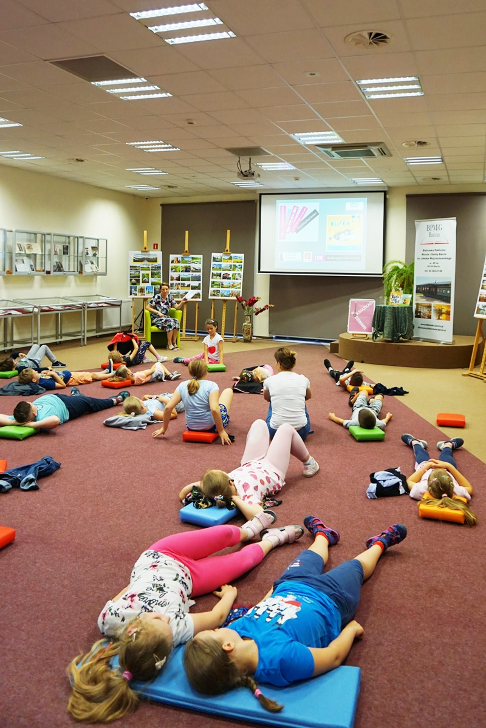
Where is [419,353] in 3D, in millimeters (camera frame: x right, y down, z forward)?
(3070, -185, 10484)

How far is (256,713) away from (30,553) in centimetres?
184

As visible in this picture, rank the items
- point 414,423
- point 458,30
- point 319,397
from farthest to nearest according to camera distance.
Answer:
point 319,397, point 414,423, point 458,30

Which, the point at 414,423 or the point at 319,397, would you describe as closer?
the point at 414,423

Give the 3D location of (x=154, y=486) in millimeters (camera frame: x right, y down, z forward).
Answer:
(-658, 911, 4484)

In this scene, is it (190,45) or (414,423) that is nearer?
(190,45)

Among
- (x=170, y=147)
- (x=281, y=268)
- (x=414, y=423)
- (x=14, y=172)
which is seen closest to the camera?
(x=414, y=423)

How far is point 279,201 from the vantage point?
45.3 feet

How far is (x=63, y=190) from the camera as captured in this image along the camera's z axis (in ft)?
42.1

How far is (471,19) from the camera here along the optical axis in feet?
14.6

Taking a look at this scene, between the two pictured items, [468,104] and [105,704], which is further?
[468,104]

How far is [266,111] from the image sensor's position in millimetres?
7148

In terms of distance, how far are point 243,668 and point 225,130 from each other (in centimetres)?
738

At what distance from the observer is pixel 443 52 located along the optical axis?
513 cm

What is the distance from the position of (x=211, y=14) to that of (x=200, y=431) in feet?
11.5

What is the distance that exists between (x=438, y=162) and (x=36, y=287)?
7931mm

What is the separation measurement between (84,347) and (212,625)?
1026 centimetres

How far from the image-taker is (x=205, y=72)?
5.82 meters

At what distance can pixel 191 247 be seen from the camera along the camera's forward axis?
1521 centimetres

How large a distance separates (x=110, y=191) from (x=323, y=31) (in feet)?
34.2

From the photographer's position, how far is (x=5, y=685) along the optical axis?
2.29 metres

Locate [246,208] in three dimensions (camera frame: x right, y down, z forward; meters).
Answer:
(0.08, -3.74, 14.47)

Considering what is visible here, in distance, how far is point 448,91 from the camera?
244 inches
